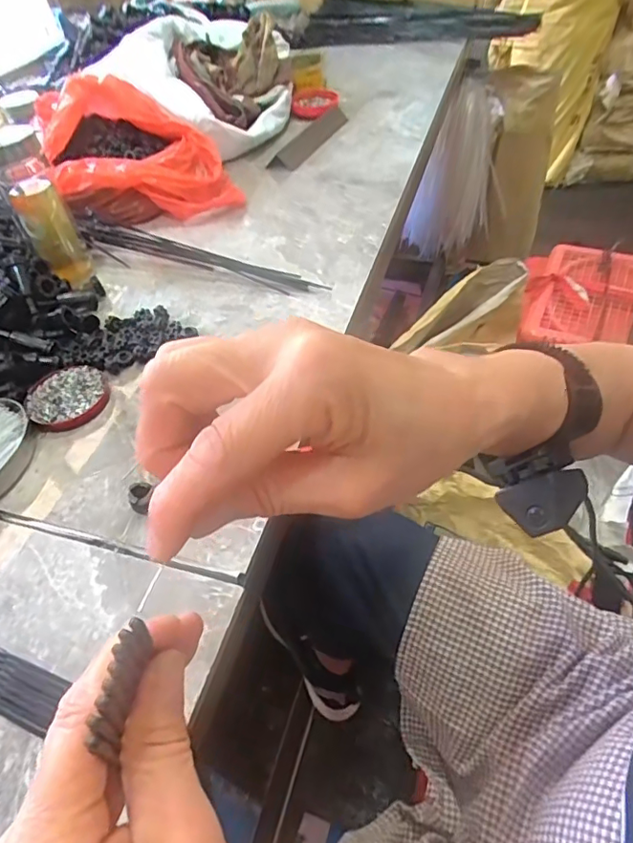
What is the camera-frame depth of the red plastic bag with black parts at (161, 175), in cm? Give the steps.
Opposite edges: (43, 156), (242, 191)
Actual size across the line of sight ~ 30.5 cm
Size in pixels = sqrt((242 - 43)**2 + (191 - 156)**2) = 202 px
Focal length ~ 530 px
Depth = focal length * actual size / size in pixels = 530 * 30.5 / 202 = 80.0 cm
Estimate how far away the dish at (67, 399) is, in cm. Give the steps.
Opposite edges: (25, 399), (109, 399)
Actual size across the line of sight ~ 8.7 cm
Size in pixels = 109 - 25 = 84 px
Depth = focal length * actual size / size in pixels = 530 * 8.7 / 84 = 54.9 cm
